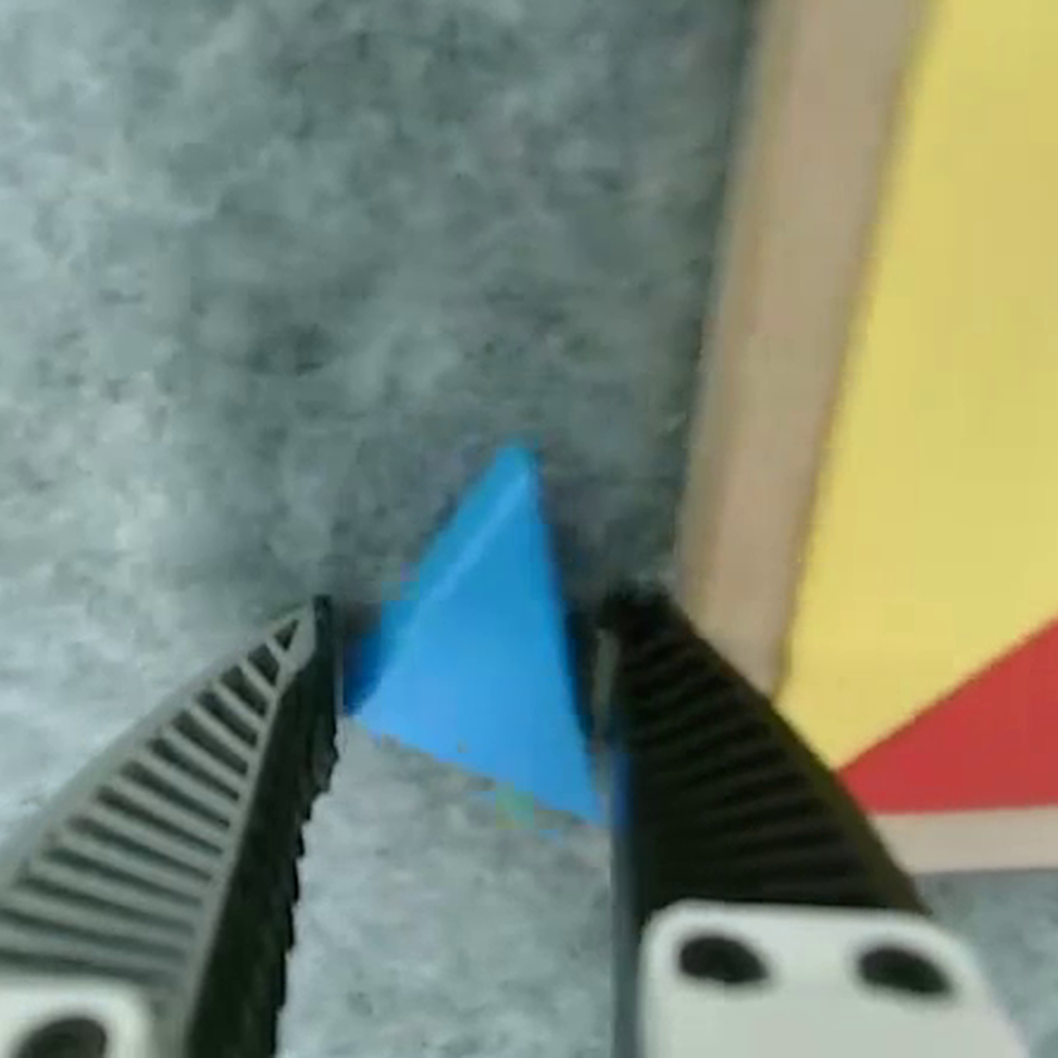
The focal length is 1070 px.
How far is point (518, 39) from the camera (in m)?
0.09
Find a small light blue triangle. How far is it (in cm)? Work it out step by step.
Location: (482, 642)
Edges: (347, 681), (571, 633)
Apparent size = sqrt((571 - 347)^2 + (681 - 633)^2) = 229 px
Actual size ≈ 2.5 cm
Distance = focal length * actual size / apparent size = 1070 * 2.5 / 229 = 11.7 cm
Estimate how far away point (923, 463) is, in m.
0.11
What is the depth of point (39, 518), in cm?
10.6
